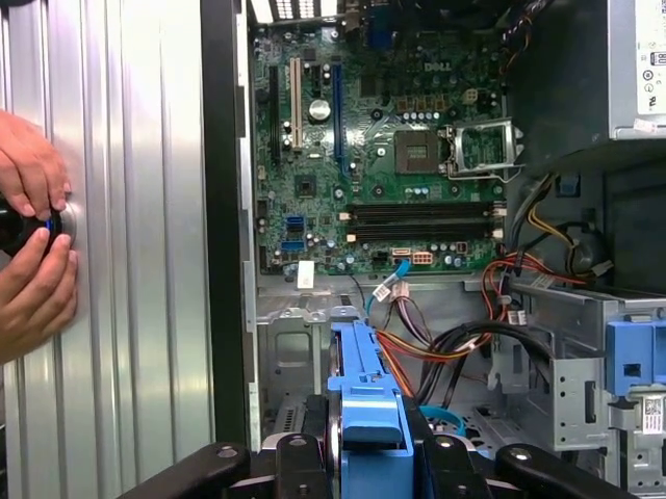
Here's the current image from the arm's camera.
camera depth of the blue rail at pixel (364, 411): 12 centimetres
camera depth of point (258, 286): 41 centimetres
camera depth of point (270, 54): 40 centimetres
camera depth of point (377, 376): 15 centimetres
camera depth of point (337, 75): 39 centimetres
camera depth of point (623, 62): 26 centimetres
